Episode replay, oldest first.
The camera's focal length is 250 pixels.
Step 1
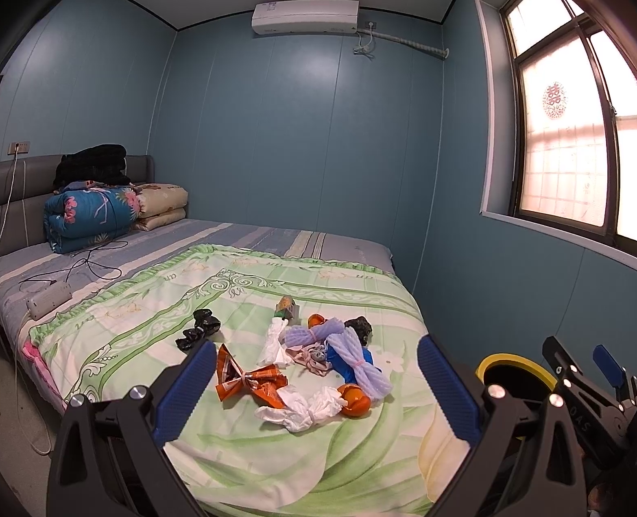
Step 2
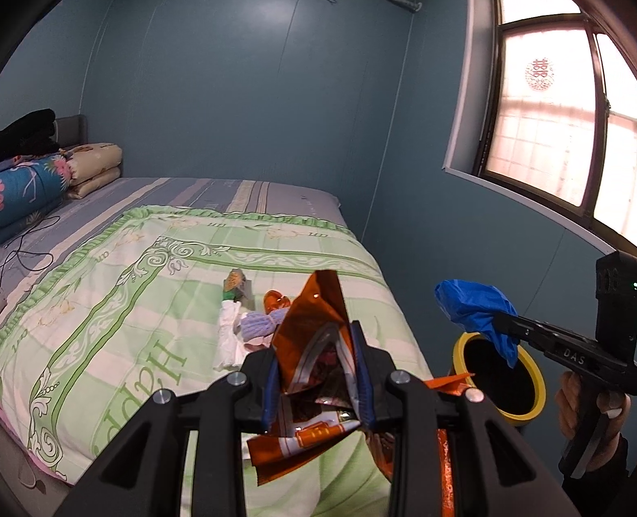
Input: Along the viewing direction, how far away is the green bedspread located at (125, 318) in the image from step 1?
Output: 481 millimetres
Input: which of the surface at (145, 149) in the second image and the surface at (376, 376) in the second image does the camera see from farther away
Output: the surface at (145, 149) in the second image
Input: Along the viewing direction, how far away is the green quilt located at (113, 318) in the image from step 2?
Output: 368 millimetres
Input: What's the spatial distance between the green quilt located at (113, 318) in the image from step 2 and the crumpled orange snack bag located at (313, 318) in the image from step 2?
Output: 509 millimetres
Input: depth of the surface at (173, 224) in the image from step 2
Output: 773 millimetres
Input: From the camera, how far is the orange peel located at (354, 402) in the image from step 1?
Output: 334 millimetres
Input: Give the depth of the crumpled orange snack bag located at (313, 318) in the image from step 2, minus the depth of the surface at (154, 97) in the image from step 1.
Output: -1704 millimetres
